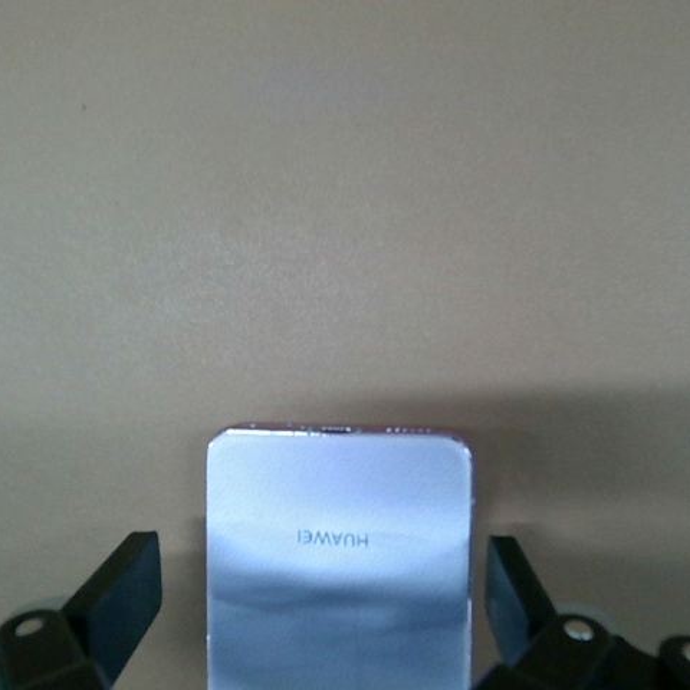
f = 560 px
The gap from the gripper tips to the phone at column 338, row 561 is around 18 mm.
